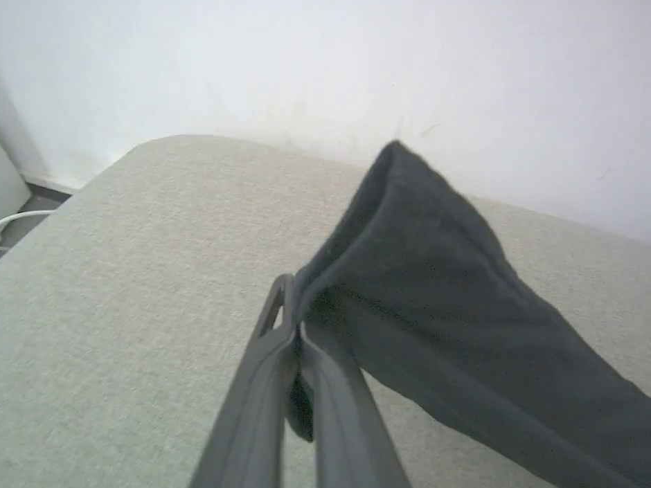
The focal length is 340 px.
distant one of the surface at 370,19, the surface at 553,189:
The surface at 553,189.
nearer to lens (the surface at 390,57 / the surface at 30,86):
The surface at 390,57.
distance between the surface at 30,86 and the surface at 390,57:
65.9 centimetres.
the surface at 91,284 depth:
22.9 centimetres.
nearer the camera, the surface at 501,133 or the surface at 614,27:
The surface at 614,27.
est. distance the surface at 501,133 to the surface at 370,19:
21.4 centimetres.
point-to-point distance the surface at 614,27–the surface at 553,189:
20.1 centimetres.
